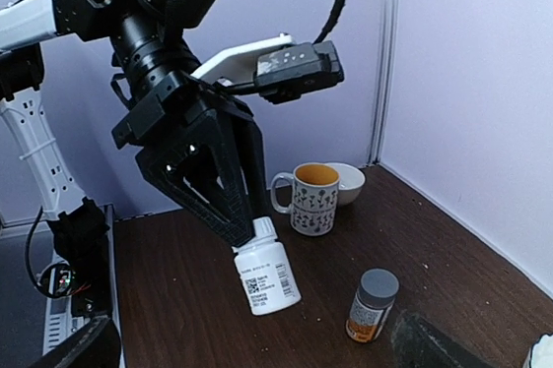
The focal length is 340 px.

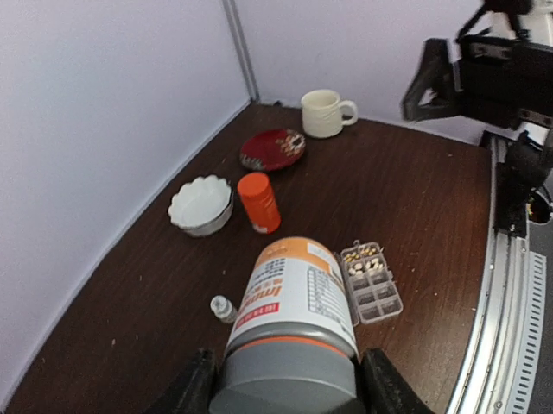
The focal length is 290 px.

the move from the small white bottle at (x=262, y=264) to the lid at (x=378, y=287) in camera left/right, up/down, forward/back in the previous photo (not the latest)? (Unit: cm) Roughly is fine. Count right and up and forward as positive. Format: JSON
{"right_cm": 15, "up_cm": -10, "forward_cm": 19}
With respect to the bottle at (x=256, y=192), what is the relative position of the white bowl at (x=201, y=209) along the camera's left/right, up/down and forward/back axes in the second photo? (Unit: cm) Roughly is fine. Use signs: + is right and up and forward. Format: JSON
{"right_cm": -13, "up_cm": -2, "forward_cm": 14}
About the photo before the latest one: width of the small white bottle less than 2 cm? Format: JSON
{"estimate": false}
